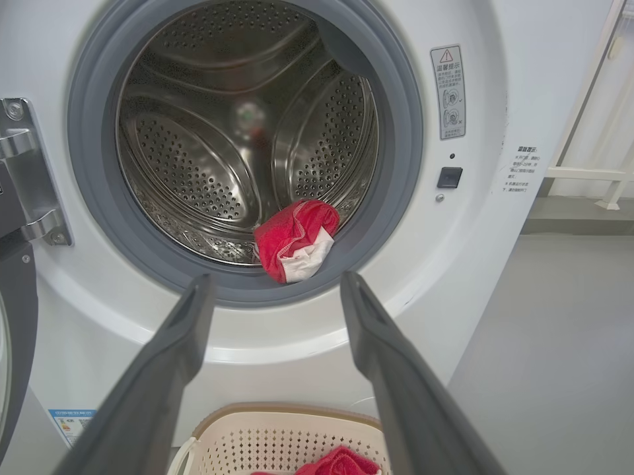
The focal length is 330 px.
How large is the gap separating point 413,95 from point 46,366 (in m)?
0.507

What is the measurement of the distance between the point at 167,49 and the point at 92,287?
38.8 cm

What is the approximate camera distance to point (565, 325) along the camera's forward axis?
0.877 meters

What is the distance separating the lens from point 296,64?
53.6 centimetres

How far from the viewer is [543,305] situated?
0.943 m

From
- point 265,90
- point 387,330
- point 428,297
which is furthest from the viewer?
point 265,90

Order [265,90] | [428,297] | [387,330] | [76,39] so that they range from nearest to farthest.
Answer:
[387,330]
[76,39]
[428,297]
[265,90]

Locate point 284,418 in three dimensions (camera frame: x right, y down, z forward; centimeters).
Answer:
(-4.6, 25.3, 44.7)

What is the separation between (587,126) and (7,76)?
179.9 cm

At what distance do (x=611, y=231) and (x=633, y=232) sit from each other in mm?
103

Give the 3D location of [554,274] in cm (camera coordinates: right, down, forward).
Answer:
(74.6, 11.6, 109.2)

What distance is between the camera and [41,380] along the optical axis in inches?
14.17

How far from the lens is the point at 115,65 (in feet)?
0.754

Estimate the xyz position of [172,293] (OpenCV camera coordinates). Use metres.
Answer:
(-0.166, 0.066, 0.354)

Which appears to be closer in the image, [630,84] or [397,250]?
[397,250]

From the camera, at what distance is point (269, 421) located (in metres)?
0.446

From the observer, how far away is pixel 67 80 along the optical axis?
22.8cm

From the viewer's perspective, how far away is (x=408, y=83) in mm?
286

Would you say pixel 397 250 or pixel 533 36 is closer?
pixel 533 36

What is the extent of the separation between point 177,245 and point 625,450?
2.696 feet

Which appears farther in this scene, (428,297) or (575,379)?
(575,379)

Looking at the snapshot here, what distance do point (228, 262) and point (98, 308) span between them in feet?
0.525

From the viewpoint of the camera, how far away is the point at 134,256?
319 mm
